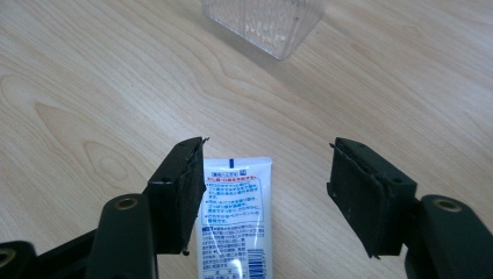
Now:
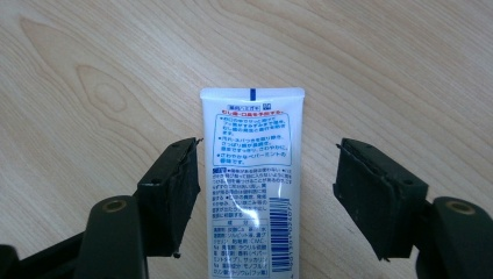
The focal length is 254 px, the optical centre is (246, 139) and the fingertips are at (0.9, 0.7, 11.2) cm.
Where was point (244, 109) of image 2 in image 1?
[225, 176]
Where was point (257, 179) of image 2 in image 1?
[237, 235]
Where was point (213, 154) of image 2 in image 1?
[202, 215]
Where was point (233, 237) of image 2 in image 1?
out of view
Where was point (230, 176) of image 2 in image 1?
[216, 233]
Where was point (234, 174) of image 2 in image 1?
[219, 232]
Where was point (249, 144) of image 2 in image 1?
[230, 205]
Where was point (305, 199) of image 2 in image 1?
[276, 247]
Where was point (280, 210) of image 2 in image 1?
[256, 259]
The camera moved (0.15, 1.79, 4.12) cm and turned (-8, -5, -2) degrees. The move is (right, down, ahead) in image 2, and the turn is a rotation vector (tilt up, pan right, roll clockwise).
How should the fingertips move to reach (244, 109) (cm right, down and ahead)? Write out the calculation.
Match in image 1: (225, 176)
Lens distortion: small
With the camera's turn undone = (225, 176) rotated by (8, 5, 2) degrees = (247, 140)
Disparity in y = 140 − 109 = 31 px
Pixels from centre = 140 − 139 = 1 px
Depth = (focal length × move down − pixels from centre × move ahead) / disparity = (254 × 1.79 − 1 × 4.12) / 31 = (454.66 − 4.12) / 31 = 450.54 / 31 = 14.5 cm
Right of the camera = (x − centre x) × depth / focal length = (244 − 246) × 14.5 / 254 = -0.1 cm
Down from the camera = (y − centre y) × depth / focal length = (109 − 139) × 14.5 / 254 = -1.7 cm
From the fingertips = (right, down, depth) − fingertips = (-0.1, -1.7, 14.5) − (0.9, 0.7, 11.2) = (-1.0, -2.4, 3.3) cm
If I closed now, would that point be between the fingertips? no
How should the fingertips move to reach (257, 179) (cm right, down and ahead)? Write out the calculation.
Match in image 1: (237, 235)
Lens distortion: small
With the camera's turn undone = (237, 235) rotated by (8, 5, 2) degrees = (257, 196)
Disparity in y = 196 − 179 = 17 px
Pixels from centre = 196 − 139 = 57 px
Depth = (focal length × move down − pixels from centre × move ahead) / disparity = (254 × 1.79 − 57 × 4.12) / 17 = (454.66 − 234.84) / 17 = 219.82 / 17 = 12.9 cm
Right of the camera = (x − centre x) × depth / focal length = (257 − 246) × 12.9 / 254 = 0.6 cm
Down from the camera = (y − centre y) × depth / focal length = (179 − 139) × 12.9 / 254 = 2.0 cm
From the fingertips = (right, down, depth) − fingertips = (0.6, 2.0, 12.9) − (0.9, 0.7, 11.2) = (-0.3, 1.3, 1.7) cm
If I closed now, would that point be between the fingertips? no
